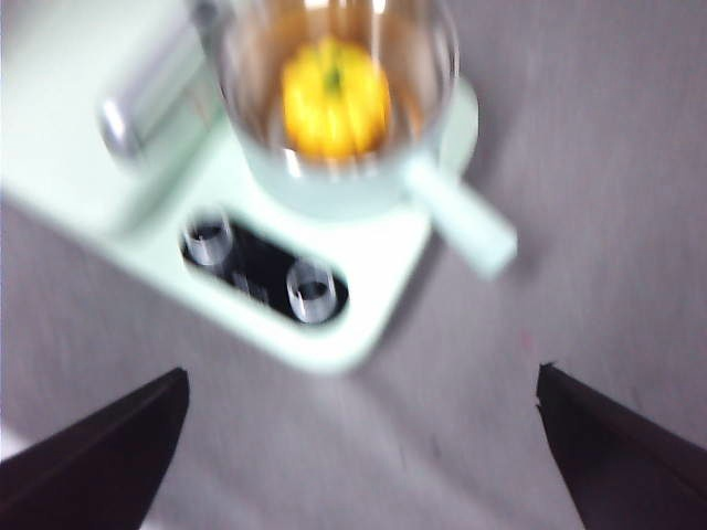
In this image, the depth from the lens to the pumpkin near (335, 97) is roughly 35.6 cm.
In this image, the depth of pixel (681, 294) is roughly 41.6 cm.
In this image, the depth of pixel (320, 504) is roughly 36.2 cm.
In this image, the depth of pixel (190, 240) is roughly 35.5 cm.
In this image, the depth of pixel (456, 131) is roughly 41.2 cm.
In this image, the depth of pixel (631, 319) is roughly 40.8 cm.
